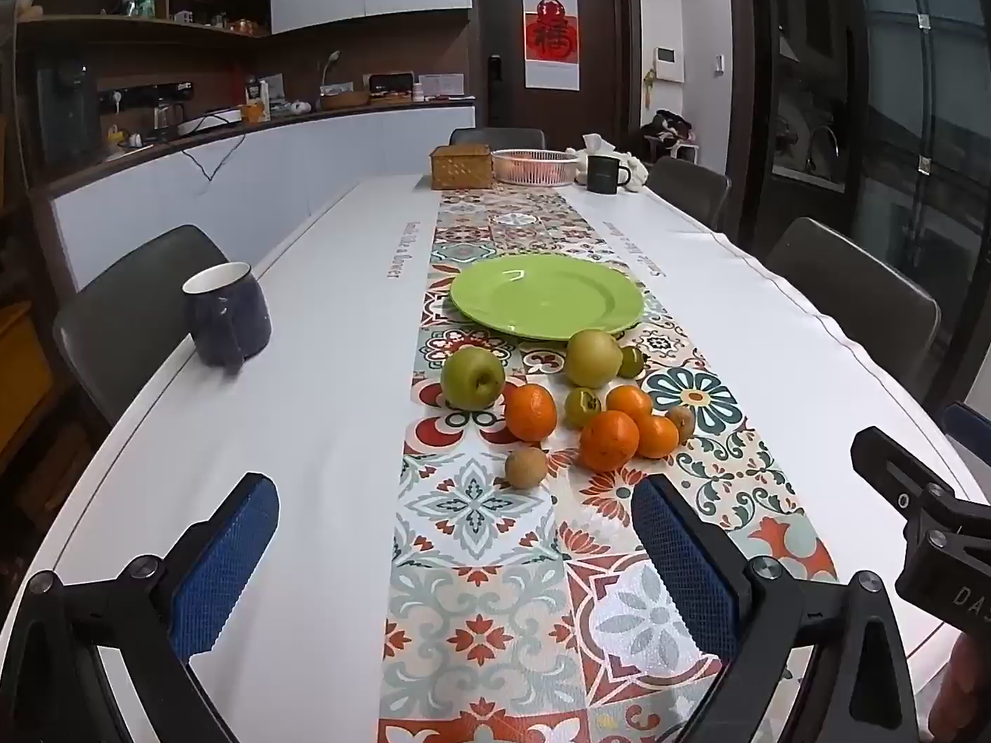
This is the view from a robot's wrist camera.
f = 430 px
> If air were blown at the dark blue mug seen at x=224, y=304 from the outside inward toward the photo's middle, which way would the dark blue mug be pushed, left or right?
right
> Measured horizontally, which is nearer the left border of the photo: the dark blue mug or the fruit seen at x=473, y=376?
the dark blue mug
